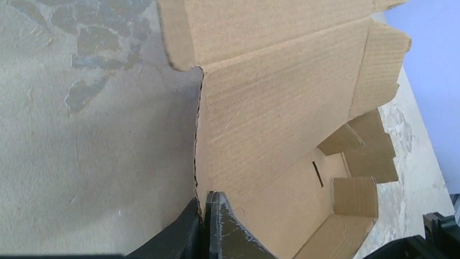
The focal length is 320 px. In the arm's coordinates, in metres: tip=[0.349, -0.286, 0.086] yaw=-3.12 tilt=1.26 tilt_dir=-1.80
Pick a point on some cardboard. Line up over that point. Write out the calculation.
Cardboard: pixel (286, 43)
Spot straight below the gripper: (143, 211)
Gap right in the picture ≈ 0.019 m
Gap up in the picture ≈ 0.073 m
Picture right, in the arm's axes = (cos(yaw), sin(yaw)) = (cos(-3.12), sin(-3.12)) = (-1.000, -0.022)
Picture up, in the arm's axes = (-sin(yaw), cos(yaw)) = (0.022, -1.000)
Move = gap right · picture right + gap up · picture up = 0.019 · (-1.000, -0.022) + 0.073 · (0.022, -1.000) = (-0.017, -0.073) m
New position = tip + move = (0.349, -0.286) + (-0.017, -0.073) = (0.332, -0.359) m
Length of the move = √((-0.017)² + (-0.073)²) = 0.075 m
Already lined up (within 0.02 m)? 0.075 ≥ 0.02, so no
